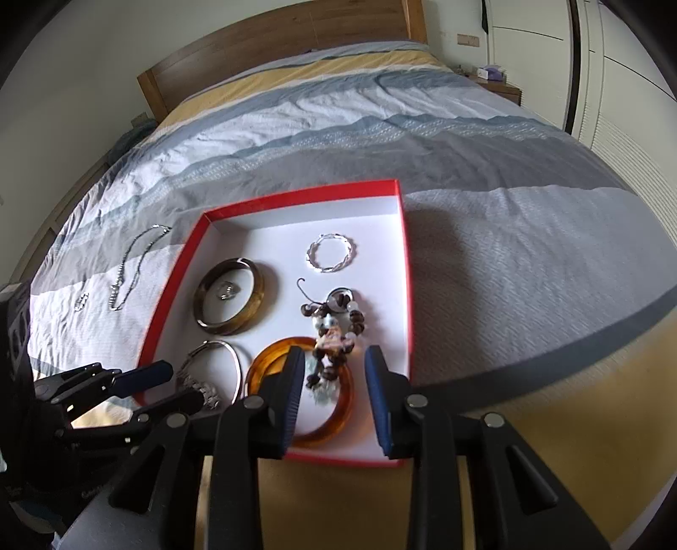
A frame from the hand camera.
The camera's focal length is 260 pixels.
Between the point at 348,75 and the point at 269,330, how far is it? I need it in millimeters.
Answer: 1027 mm.
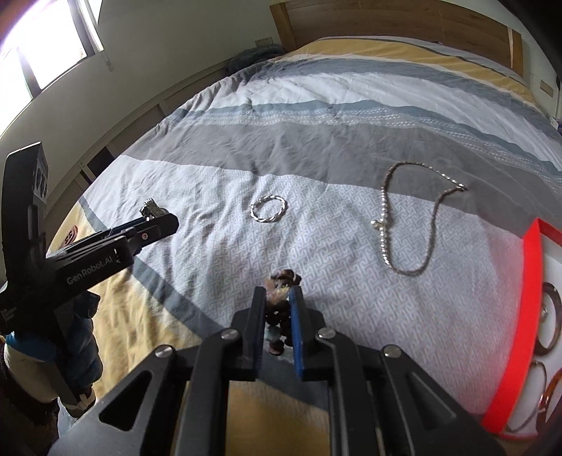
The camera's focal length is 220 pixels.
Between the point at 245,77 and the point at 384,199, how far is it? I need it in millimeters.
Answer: 943 mm.
